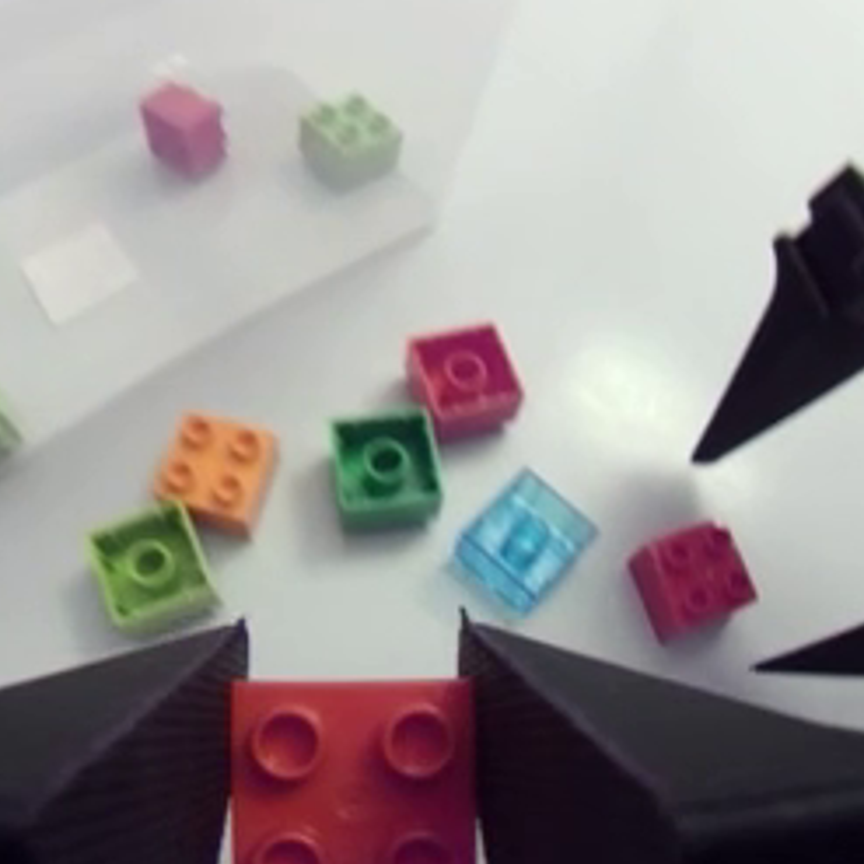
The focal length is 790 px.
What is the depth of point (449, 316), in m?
0.297
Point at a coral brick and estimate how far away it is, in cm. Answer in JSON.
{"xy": [218, 470], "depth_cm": 24.6}
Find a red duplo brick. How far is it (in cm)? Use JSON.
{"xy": [351, 750], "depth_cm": 9.5}
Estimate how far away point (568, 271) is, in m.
0.309
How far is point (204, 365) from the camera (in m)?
0.285
